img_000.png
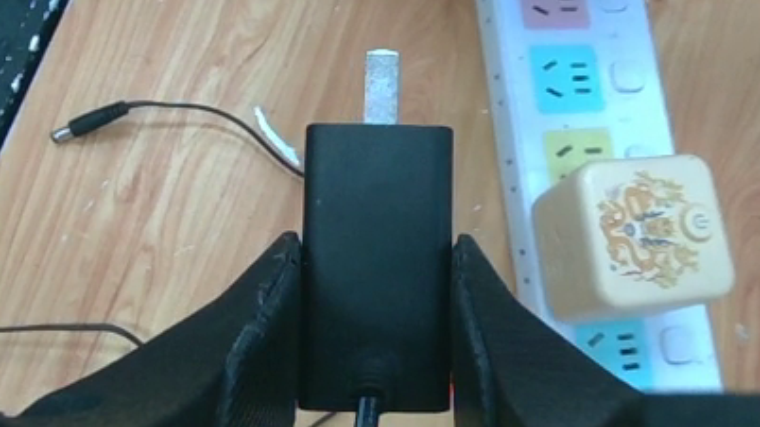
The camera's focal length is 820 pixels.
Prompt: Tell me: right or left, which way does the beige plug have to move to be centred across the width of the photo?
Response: left

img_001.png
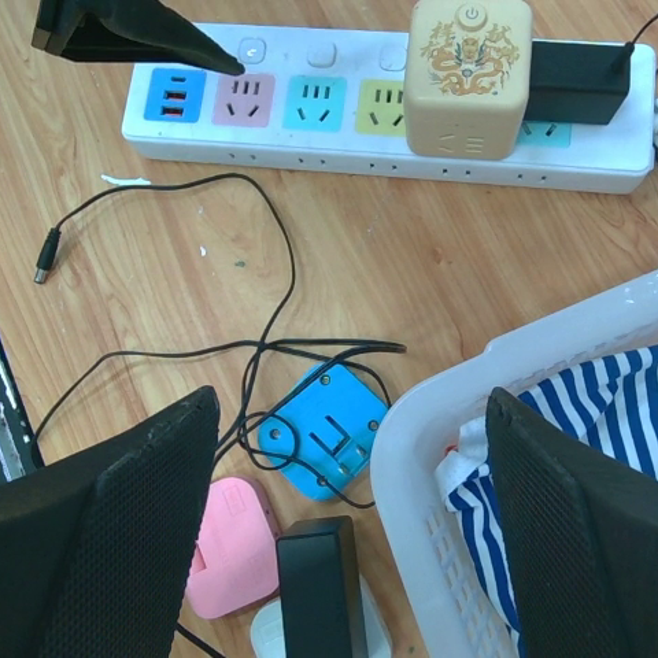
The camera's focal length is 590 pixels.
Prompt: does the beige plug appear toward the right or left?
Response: right

